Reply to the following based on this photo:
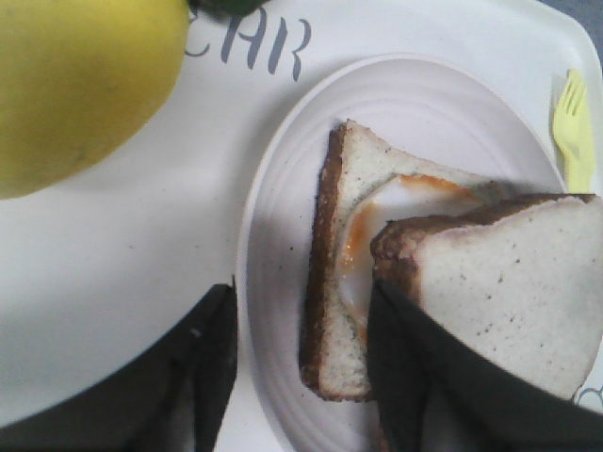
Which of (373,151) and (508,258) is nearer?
(508,258)

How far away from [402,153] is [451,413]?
0.466ft

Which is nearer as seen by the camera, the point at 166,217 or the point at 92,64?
the point at 92,64

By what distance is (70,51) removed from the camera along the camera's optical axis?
4.05 inches

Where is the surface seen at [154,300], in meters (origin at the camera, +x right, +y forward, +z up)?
(-0.051, 0.160, -0.033)

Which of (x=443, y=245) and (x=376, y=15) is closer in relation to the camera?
(x=443, y=245)

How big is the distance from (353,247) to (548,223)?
79mm

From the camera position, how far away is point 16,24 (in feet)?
0.317

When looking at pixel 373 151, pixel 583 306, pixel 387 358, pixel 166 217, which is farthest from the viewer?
pixel 583 306

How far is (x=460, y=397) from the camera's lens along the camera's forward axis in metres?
0.068

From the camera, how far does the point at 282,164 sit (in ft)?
0.634

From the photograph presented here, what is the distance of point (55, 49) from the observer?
0.101 meters

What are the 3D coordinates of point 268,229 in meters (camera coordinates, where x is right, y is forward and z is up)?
(-0.013, 0.186, -0.010)

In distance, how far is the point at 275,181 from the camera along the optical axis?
19.0 centimetres

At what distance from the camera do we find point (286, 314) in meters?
0.185

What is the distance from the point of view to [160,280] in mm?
162

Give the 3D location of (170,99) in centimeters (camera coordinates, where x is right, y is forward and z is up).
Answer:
(-4.9, 17.1, 3.9)

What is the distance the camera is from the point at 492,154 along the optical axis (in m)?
0.260

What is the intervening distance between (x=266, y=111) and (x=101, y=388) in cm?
14.0

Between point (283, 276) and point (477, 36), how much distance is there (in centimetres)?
18.8

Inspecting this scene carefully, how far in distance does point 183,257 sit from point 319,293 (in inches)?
2.05

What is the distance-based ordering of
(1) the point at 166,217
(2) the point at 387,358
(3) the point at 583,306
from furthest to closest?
(3) the point at 583,306 → (1) the point at 166,217 → (2) the point at 387,358

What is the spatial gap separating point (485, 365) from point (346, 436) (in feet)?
0.437
